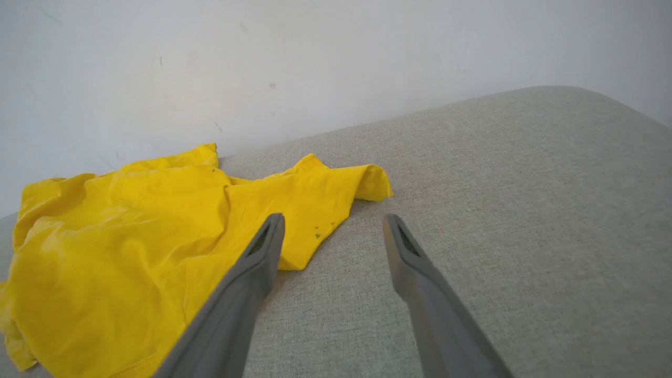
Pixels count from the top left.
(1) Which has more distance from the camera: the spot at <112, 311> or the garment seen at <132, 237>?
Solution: The garment seen at <132, 237>
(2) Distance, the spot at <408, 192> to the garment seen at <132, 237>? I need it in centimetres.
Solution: Around 22.8 centimetres
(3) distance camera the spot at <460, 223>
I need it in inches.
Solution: Around 7.3 inches
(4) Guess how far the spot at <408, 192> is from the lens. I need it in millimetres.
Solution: Around 220 millimetres
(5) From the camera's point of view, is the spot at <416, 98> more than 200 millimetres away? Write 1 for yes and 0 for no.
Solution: 1
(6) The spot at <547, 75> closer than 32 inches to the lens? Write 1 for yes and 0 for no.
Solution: 1
